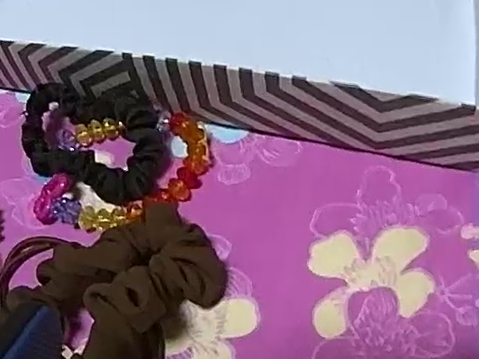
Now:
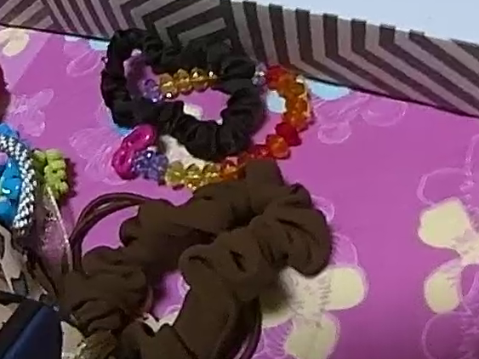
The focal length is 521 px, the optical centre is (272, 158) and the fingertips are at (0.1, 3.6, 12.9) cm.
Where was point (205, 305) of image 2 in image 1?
[107, 337]
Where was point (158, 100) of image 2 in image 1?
[74, 150]
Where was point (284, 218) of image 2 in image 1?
[178, 256]
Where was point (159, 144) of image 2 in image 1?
[75, 190]
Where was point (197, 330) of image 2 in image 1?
out of view
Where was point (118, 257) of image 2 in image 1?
[36, 295]
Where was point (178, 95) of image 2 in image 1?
[92, 144]
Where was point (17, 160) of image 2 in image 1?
out of view
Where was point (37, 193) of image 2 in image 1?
out of view
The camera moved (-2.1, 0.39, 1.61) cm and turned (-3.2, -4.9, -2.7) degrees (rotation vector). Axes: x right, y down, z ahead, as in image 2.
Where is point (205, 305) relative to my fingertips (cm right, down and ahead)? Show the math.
In image 1: (107, 337)
Lens distortion: too large to triangulate
Depth ~ 13.4 cm
Right of the camera = (x - centre x) * depth / focal length = (205 - 272) * 13.4 / 521 = -1.7 cm
Down from the camera = (y - centre y) * depth / focal length = (305 - 158) * 13.4 / 521 = 3.8 cm
From the fingertips = (right, down, depth) - fingertips = (-1.7, 3.8, 13.4) - (0.1, 3.6, 12.9) = (-1.8, 0.2, 0.5) cm
Would closing now pinch that exact spot? yes
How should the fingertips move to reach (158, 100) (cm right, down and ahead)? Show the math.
In image 1: (74, 150)
Lens distortion: too large to triangulate
Depth ~ 19.1 cm
Right of the camera = (x - centre x) * depth / focal length = (158 - 272) * 19.1 / 521 = -4.2 cm
Down from the camera = (y - centre y) * depth / focal length = (100 - 158) * 19.1 / 521 = -2.1 cm
From the fingertips = (right, down, depth) - fingertips = (-4.2, -2.1, 19.1) - (0.1, 3.6, 12.9) = (-4.3, -5.7, 6.2) cm
Would closing now pinch that exact spot? no
